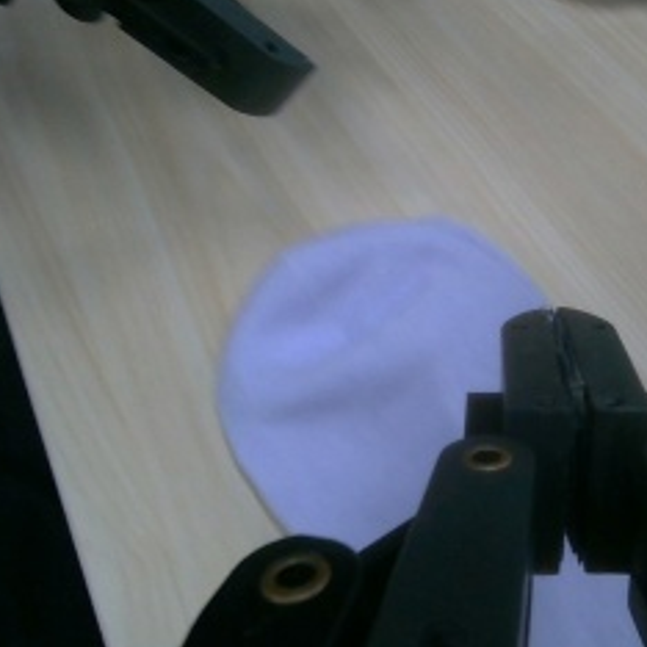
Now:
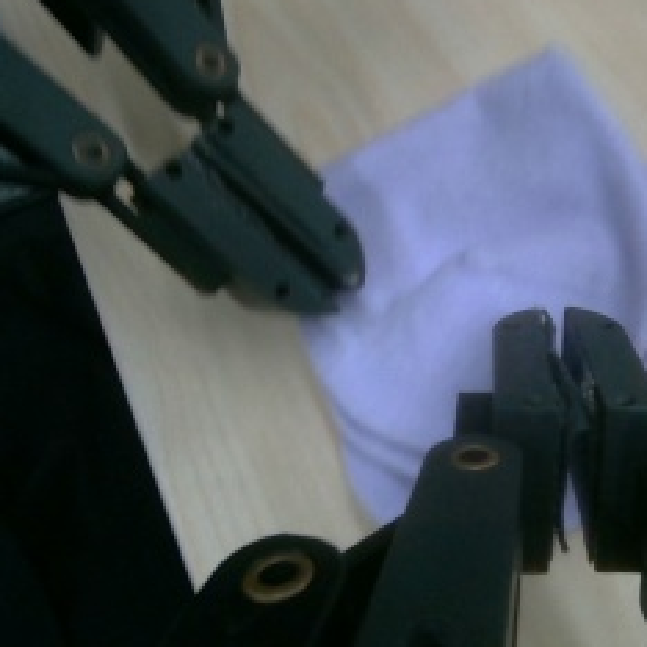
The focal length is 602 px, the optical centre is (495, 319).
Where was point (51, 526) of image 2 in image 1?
out of view
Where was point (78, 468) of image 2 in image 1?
[4, 620]
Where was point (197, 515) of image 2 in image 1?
out of view
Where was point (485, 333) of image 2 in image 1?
hidden
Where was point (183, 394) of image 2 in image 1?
[148, 574]
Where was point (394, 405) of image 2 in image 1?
hidden
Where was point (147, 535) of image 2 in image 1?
out of view
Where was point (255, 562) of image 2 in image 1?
on the gripper
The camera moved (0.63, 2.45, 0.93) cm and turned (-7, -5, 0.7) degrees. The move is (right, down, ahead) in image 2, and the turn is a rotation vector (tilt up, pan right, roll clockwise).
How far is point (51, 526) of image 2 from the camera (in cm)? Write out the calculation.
In image 1: out of view, so can't triangulate
Depth ~ 22.1 cm
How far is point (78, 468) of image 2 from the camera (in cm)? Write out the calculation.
In image 1: (4, 620)
Lens distortion: small
With the camera's turn undone = (4, 620) rotated by (7, 5, -0.7) degrees = (110, 523)
Disparity in y = 523 - 468 = 55 px
Pixels from centre = 523 - 319 = 204 px
Depth = (focal length * move down - pixels from centre * move ahead) / disparity = (602 * 2.45 - 204 * 0.93) / 55 = (1474.9 - 189.72) / 55 = 1285.18 / 55 = 23.4 cm
